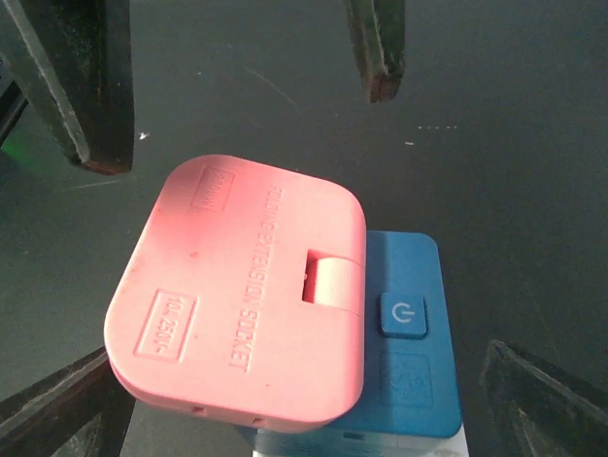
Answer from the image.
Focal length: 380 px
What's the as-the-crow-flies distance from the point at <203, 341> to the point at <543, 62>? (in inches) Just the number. 15.3
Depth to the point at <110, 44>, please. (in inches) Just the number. 3.7
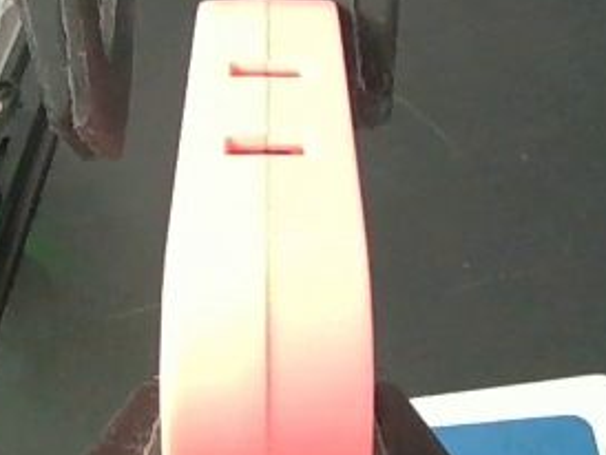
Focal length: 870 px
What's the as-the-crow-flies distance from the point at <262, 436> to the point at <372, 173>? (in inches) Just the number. 14.5
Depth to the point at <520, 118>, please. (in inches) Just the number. 17.0
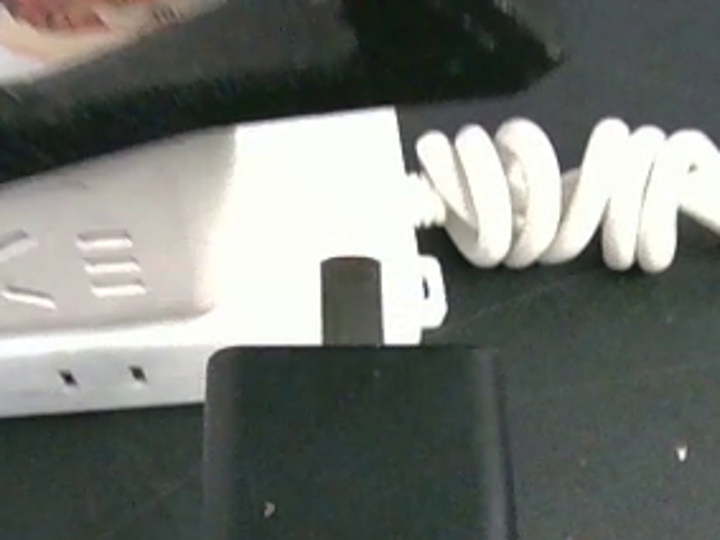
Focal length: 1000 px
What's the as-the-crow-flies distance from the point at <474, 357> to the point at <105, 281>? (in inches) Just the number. 3.5
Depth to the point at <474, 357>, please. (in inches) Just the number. 3.5
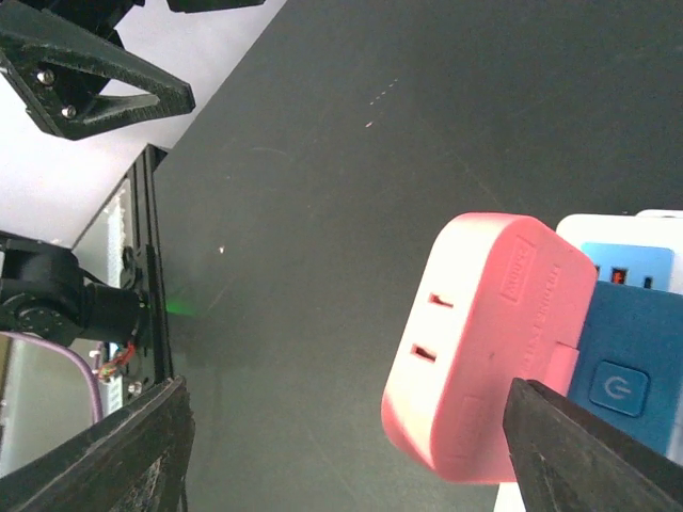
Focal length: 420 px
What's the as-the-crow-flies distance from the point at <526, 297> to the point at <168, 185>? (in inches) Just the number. 22.3
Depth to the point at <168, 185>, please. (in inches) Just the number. 22.9
